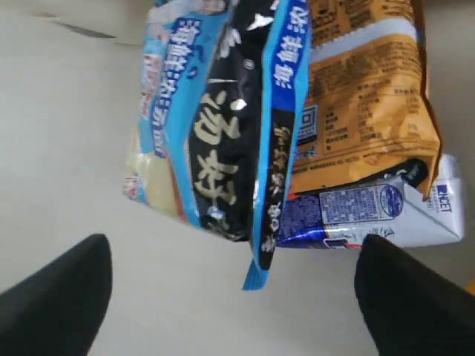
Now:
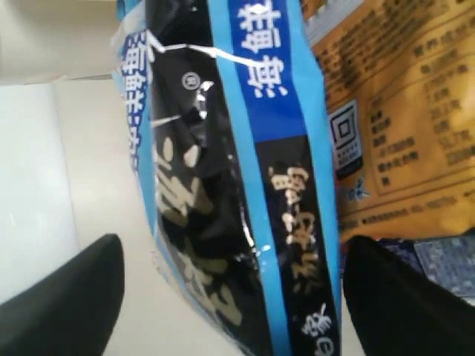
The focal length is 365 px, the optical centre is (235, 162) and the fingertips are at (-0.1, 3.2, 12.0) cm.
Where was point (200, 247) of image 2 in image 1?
[222, 157]
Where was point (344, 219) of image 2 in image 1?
[298, 167]
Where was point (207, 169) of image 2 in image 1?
[244, 114]
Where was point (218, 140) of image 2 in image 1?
[254, 100]
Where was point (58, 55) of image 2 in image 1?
out of view
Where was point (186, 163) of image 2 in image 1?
[231, 107]
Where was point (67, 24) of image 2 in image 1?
out of view
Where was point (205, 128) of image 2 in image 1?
[249, 91]
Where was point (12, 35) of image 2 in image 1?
out of view
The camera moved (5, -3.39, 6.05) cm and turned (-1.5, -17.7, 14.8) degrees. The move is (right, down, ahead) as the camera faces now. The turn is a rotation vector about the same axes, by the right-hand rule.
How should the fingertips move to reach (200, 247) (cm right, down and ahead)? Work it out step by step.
In image 1: (222, 157)
Lens distortion: small
Without the rotation = (222, 157) rotated by (1.5, 17.7, -14.8) degrees = (334, 136)
Shift in x = 334 - 200 = 134 px
Pixels from centre = 334 - 235 = 99 px
Depth = (focal length * move right - pixels from centre * move ahead) / shift = (365 * 5 - 99 * 6.05) / 134 = (1825 - 598.95) / 134 = 1226.05 / 134 = 9.1 cm
Right of the camera = (x - centre x) * depth / focal length = (200 - 235) * 9.1 / 365 = -0.9 cm
Down from the camera = (y - centre y) * depth / focal length = (247 - 162) * 9.1 / 365 = 2.1 cm
Offset = (right, down, depth) - fingertips = (-0.9, 2.1, 9.1) - (-0.1, 3.2, 12.0) = (-0.8, -1.1, -2.9) cm
Between the fingers? no
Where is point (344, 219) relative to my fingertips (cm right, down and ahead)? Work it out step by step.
In image 1: (298, 167)
Lens distortion: small
Without the rotation = (298, 167) rotated by (1.5, 17.7, -14.8) degrees = (421, 124)
Shift in y = 124 - 219 = -95 px
Pixels from centre = 124 - 162 = -38 px
Depth = (focal length * move down - pixels from centre * move ahead) / shift = (365 * (-3.39) - (-38) * 6.05) / (-95) = (-1237.35 - (-229.9)) / (-95) = -1007.45 / (-95) = 10.6 cm
Right of the camera = (x - centre x) * depth / focal length = (344 - 235) * 10.6 / 365 = 3.2 cm
Down from the camera = (y - centre y) * depth / focal length = (219 - 162) * 10.6 / 365 = 1.7 cm
Offset = (right, down, depth) - fingertips = (3.2, 1.7, 10.6) - (-0.1, 3.2, 12.0) = (3.3, -1.5, -1.4) cm
Between the fingers? no
